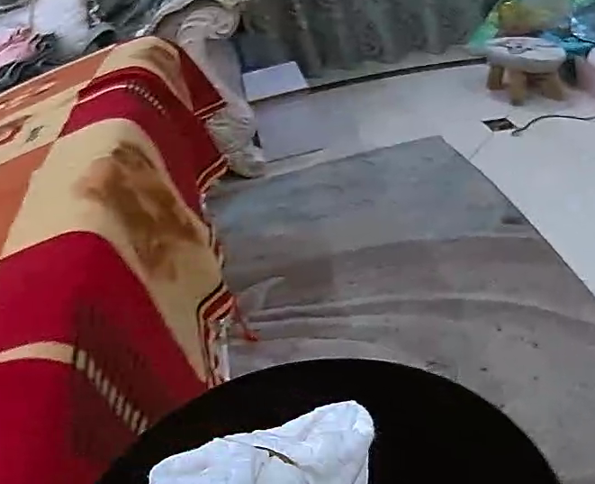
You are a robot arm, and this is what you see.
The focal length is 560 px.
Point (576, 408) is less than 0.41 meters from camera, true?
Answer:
nope
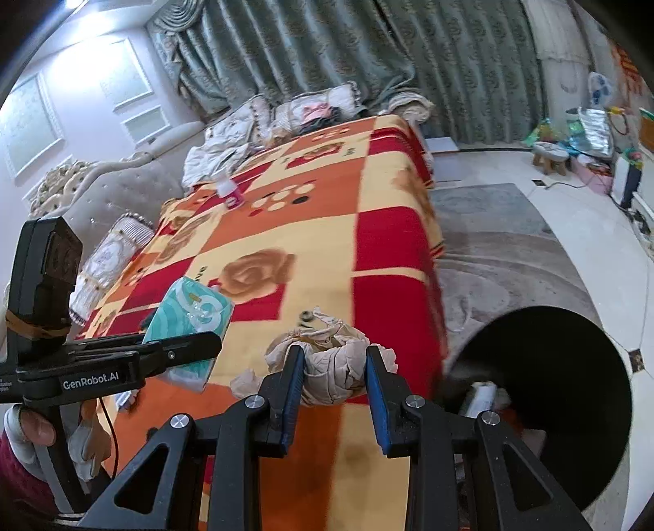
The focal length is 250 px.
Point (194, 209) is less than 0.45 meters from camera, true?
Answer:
nope
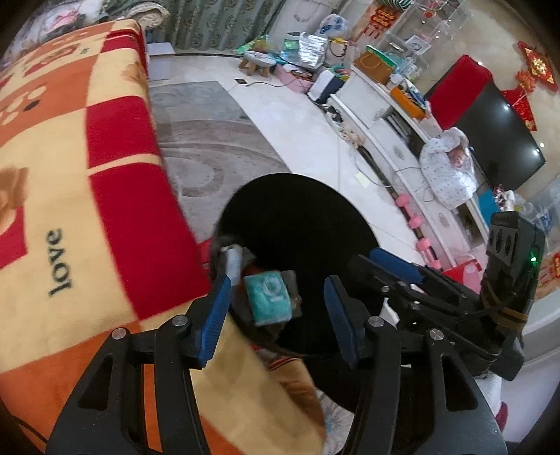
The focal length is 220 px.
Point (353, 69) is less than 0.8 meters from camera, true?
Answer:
nope
